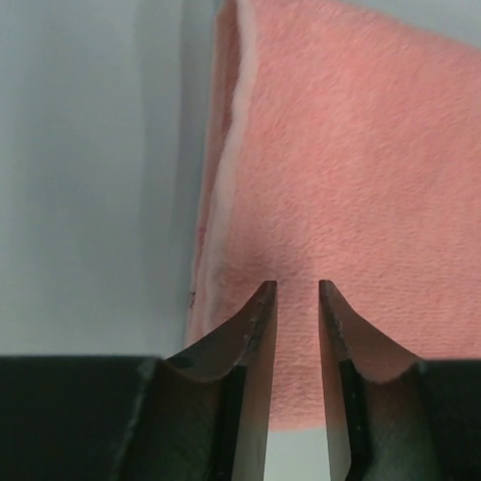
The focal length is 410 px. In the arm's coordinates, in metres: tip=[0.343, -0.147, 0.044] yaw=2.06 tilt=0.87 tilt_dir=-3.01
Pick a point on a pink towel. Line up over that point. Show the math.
Pink towel: at (388, 160)
Going straight down, the gripper lands at: (277, 281)
Offset right in the image ~ 0.051 m
Offset up in the image ~ 0.050 m
Image right, in the arm's axes = (cos(yaw), sin(yaw)) = (cos(2.06), sin(2.06)) = (-0.470, 0.883)
Image up, in the arm's axes = (-sin(yaw), cos(yaw)) = (-0.883, -0.470)
Move = offset right * image right + offset up * image up = 0.051 * (-0.470, 0.883) + 0.050 * (-0.883, -0.470) = (-0.068, 0.022) m
Target = tip + move = (0.343, -0.147) + (-0.068, 0.022) = (0.275, -0.125) m
Distance to move = sqrt((-0.068)**2 + 0.022**2) = 0.071 m
Lined up already (within 0.02 m)? 0.071 >= 0.02, so no
